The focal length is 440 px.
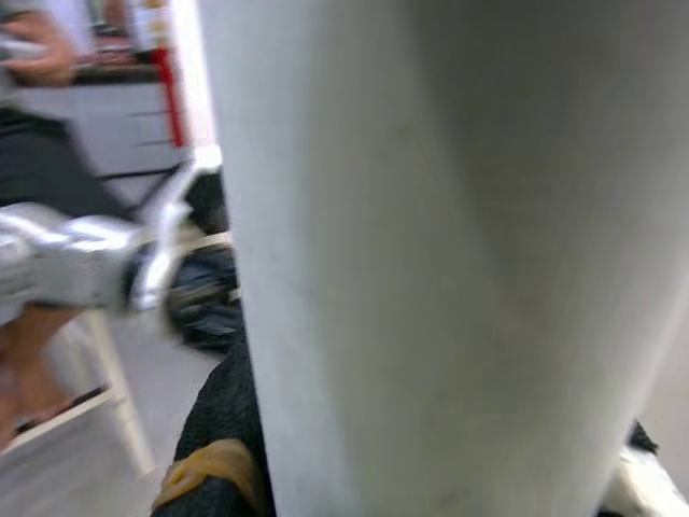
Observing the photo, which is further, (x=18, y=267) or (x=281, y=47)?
(x=18, y=267)

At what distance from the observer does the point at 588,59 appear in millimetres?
41

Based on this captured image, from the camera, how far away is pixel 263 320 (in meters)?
0.06

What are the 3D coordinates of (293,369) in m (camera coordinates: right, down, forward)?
(-0.007, 0.016, 0.058)

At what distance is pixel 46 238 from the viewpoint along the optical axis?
0.883 feet

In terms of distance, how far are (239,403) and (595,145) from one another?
6.0 cm

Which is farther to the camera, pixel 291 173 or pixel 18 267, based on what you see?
pixel 18 267

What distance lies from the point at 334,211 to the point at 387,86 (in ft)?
0.05

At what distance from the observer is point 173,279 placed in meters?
0.23

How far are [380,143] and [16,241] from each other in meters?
0.29

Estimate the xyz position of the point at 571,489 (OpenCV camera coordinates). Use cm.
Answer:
(3.1, 3.3, 6.2)

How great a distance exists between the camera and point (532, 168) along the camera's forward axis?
0.145 feet

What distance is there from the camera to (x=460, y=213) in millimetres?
46

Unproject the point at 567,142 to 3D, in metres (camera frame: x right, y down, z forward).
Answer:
(0.022, -0.011, 0.044)

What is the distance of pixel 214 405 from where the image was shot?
68mm

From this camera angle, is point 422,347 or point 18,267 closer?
point 422,347

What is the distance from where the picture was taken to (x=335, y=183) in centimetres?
4.8

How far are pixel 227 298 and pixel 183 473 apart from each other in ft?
0.58

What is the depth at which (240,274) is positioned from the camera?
0.06 meters

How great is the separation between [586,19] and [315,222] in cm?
3.3

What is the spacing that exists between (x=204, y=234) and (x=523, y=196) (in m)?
0.23
